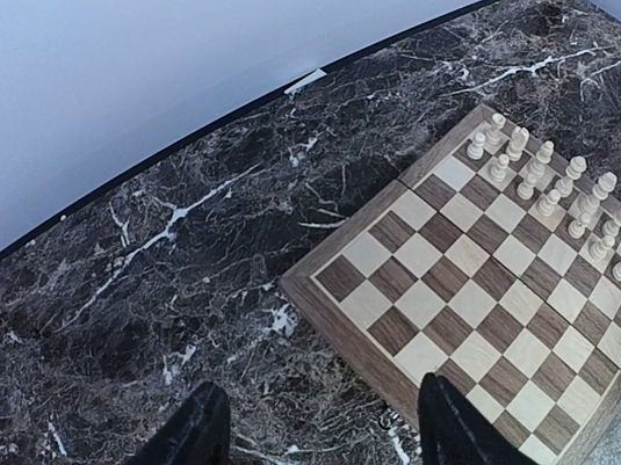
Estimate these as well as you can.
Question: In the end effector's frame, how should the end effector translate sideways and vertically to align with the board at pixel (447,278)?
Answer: The alignment correction needed for the board at pixel (447,278) in the gripper's own frame is 104 millimetres to the right and 104 millimetres down.

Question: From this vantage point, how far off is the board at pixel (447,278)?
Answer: The distance between the lens and the board at pixel (447,278) is 306 millimetres.

